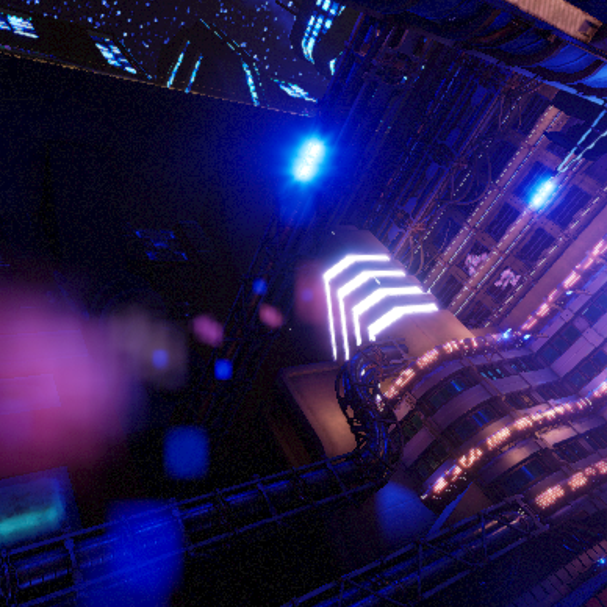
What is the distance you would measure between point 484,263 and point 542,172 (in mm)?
10505

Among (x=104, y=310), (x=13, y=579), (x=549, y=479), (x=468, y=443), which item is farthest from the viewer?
(x=104, y=310)

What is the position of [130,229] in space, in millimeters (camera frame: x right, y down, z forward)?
(-26091, -11081, 72763)

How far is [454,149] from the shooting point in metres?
55.2

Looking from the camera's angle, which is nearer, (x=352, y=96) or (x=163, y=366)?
(x=352, y=96)

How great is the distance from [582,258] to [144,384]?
39229 millimetres

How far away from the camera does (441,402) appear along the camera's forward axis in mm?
40490

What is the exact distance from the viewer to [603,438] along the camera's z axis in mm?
42332

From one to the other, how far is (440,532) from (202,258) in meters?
57.2

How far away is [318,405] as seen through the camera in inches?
1726

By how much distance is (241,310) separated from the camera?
29.0 meters

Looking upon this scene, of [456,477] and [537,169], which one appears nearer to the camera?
[456,477]

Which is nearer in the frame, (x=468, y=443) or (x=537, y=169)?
(x=468, y=443)

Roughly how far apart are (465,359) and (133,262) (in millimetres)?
45826

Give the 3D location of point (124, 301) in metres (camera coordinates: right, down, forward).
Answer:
(-18.90, -0.22, 50.58)

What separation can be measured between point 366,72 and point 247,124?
206 feet

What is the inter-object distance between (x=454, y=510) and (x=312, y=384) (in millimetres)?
16121

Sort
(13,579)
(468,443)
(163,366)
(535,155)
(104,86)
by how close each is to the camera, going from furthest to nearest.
(104,86) > (535,155) > (163,366) > (468,443) > (13,579)

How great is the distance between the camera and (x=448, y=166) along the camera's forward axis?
2200 inches

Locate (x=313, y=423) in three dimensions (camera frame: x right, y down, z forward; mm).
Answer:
(645, 9924, 41354)

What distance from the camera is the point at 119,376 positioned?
152 feet

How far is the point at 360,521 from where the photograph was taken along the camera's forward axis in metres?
36.4

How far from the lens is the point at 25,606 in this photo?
1758cm
